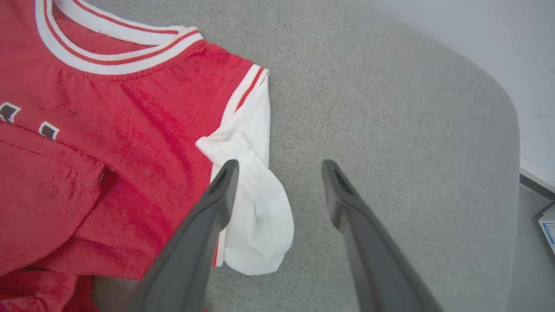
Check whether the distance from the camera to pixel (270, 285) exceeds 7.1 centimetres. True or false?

True

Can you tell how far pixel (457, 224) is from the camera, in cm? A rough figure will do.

20 centimetres.

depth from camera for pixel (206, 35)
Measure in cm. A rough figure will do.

I'd estimate 20 centimetres.

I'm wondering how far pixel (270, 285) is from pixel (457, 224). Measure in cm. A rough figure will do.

Roughly 19 centimetres.

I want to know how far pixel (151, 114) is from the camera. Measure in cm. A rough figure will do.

Roughly 17 centimetres from the viewpoint.

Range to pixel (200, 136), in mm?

Looks like 171 millimetres.

